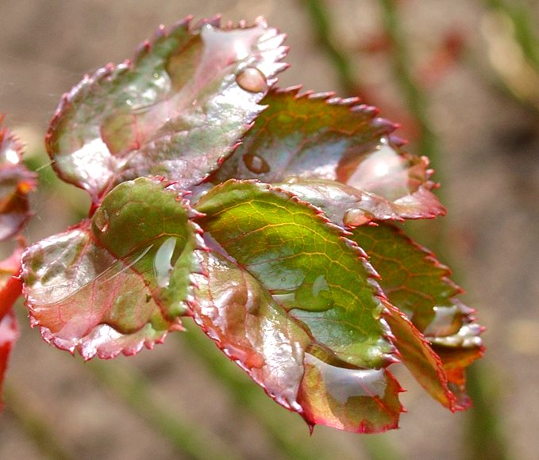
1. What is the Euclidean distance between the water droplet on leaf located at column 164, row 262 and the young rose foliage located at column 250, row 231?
about 10 mm
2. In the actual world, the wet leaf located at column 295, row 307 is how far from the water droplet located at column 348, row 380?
about 10 mm
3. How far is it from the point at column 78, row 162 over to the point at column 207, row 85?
about 19 mm
